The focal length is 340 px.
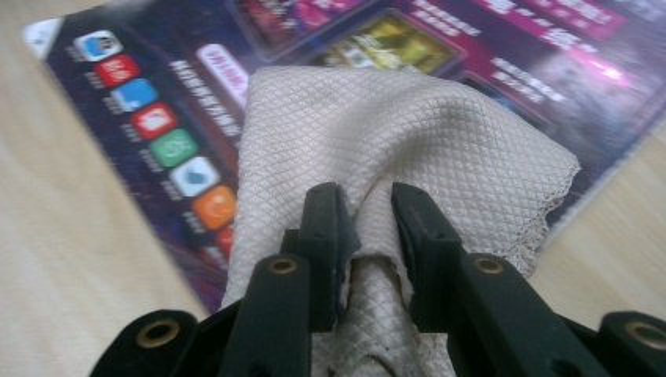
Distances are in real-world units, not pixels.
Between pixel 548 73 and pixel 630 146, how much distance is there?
0.043 m

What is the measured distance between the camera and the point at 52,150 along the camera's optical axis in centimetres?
12.8

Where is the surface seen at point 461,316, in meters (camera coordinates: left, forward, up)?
(-0.025, 0.067, -0.025)

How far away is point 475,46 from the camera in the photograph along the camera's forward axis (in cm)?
14.9

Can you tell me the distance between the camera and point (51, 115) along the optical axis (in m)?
0.134

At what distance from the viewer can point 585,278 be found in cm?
11.7

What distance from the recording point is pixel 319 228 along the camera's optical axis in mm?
73

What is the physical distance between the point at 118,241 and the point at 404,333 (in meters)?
0.099

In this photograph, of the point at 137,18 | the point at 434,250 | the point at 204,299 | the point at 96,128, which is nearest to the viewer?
the point at 434,250

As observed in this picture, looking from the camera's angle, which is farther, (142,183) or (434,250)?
(142,183)

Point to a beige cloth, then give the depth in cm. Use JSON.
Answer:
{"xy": [409, 150], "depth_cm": 9.6}

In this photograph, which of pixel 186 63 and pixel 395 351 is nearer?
pixel 395 351

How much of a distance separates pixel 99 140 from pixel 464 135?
126 millimetres

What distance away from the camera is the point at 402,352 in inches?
2.79

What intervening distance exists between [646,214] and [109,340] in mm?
192

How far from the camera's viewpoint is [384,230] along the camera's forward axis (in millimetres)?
83

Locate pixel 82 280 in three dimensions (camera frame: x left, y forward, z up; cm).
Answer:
(8.2, 11.1, -3.0)

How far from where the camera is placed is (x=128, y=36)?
0.470ft
